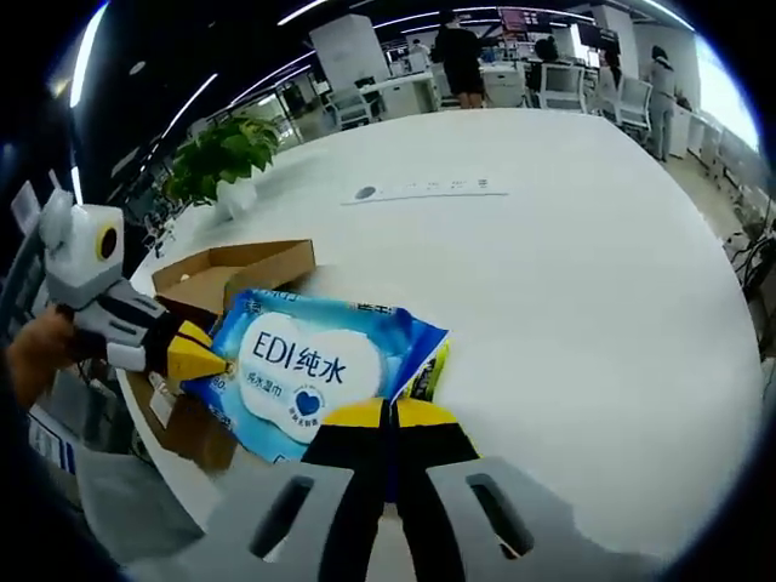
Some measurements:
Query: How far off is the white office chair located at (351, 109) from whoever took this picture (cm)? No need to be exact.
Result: 264
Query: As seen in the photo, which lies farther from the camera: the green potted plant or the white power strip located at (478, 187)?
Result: green potted plant
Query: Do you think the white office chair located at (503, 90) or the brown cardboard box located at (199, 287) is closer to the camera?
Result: brown cardboard box
